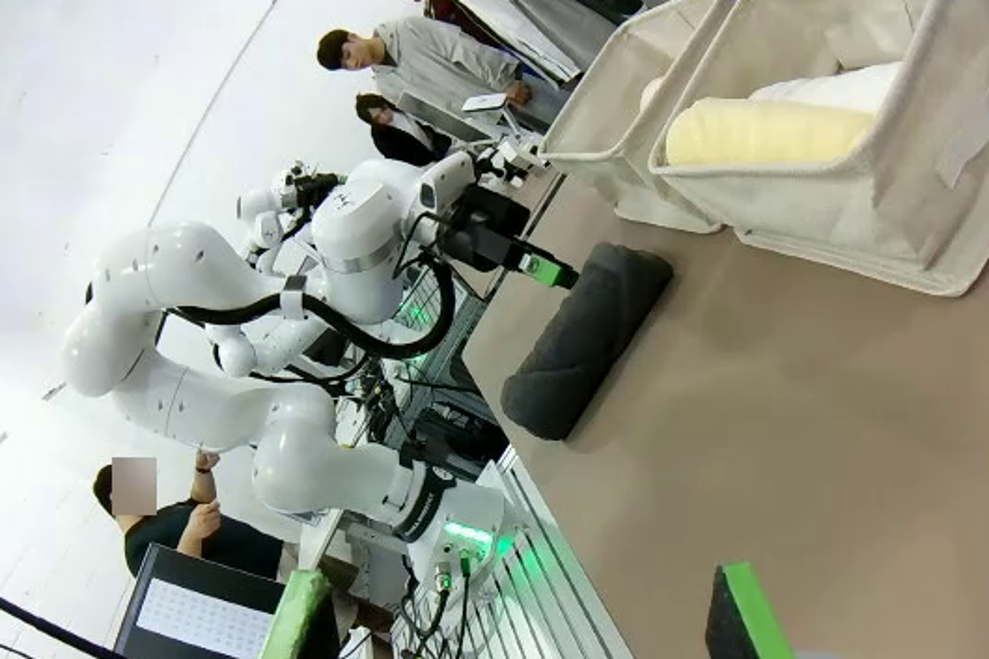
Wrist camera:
**From the image, estimate how long the dark grey towel at x=594, y=327 really is. Report lengths in m. Number only.**
0.209

**Does a 0.16 m opening suffice to grasp the dark grey towel at x=594, y=327 across its width? Reply YES or NO.**
YES.

**Which one's nearer, the dark grey towel at x=594, y=327 or the yellow towel at x=717, y=131?**
yellow towel

